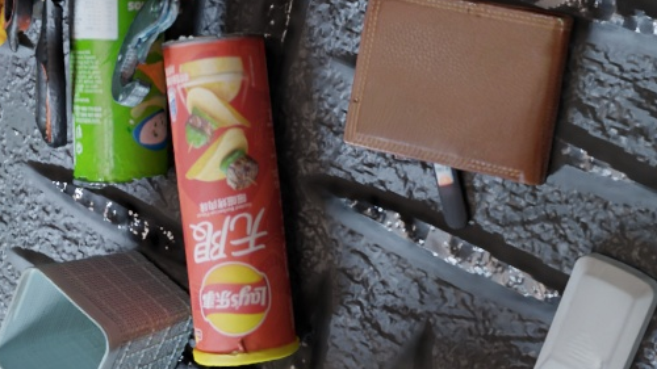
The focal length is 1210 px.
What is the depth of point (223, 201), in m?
0.766
